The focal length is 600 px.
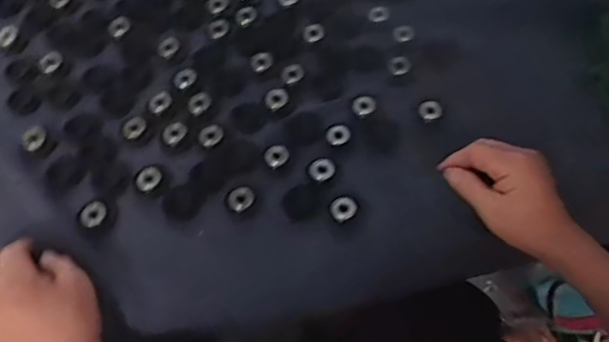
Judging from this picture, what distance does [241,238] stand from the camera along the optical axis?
1.721ft

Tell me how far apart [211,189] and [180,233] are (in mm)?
48

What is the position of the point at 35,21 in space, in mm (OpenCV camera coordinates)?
(-288, -160, 659)

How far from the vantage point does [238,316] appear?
51.0 centimetres

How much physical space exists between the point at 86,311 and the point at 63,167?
0.524ft

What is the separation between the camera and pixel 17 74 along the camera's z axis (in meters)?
0.62

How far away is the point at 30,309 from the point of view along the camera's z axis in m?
0.45

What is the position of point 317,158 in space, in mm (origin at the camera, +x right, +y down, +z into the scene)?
(12, -12, 562)

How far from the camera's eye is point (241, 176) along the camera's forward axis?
55.0cm

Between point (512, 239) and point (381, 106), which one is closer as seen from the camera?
point (512, 239)

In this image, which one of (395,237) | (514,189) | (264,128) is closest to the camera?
(514,189)

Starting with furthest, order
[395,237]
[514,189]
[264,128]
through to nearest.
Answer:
[264,128] → [395,237] → [514,189]

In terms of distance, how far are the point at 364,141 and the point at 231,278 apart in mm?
179

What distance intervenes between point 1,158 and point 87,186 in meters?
0.09

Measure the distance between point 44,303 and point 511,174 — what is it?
14.48 inches

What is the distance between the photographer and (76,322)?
1.486 feet

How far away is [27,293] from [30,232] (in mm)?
91

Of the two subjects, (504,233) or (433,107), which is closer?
(504,233)

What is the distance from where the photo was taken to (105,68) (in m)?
0.64

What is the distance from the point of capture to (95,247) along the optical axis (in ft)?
1.72

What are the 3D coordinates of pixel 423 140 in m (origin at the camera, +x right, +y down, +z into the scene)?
(0.111, -0.029, 0.554)

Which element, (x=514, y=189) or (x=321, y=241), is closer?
(x=514, y=189)

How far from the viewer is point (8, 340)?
0.45 m
